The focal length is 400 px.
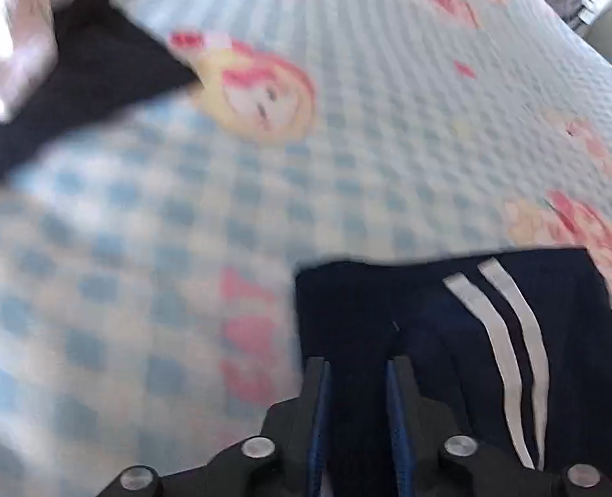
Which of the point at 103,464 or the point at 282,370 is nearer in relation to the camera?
the point at 103,464

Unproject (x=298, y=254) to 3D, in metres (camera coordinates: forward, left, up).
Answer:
(0.193, 0.004, -0.003)

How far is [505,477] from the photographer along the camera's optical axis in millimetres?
63

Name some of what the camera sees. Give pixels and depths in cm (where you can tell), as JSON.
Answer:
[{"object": "navy striped trousers", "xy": [463, 342]}, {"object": "checked blanket", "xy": [135, 257], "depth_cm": 15.2}]

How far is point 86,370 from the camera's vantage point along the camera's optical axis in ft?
0.394

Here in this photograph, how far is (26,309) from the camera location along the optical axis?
0.116 metres

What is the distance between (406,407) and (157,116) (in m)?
0.186

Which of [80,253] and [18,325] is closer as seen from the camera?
[18,325]

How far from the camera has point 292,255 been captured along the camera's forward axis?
0.628 ft

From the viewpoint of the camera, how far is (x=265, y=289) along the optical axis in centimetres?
17.5

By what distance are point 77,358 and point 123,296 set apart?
0.030 metres

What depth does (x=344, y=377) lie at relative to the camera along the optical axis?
0.158m

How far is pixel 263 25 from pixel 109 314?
0.272 m

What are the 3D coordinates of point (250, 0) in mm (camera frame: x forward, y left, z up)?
(324, 57, 229)

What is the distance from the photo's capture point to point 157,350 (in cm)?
13.9

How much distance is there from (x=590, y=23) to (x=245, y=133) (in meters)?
1.513

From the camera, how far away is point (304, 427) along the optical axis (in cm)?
8.9
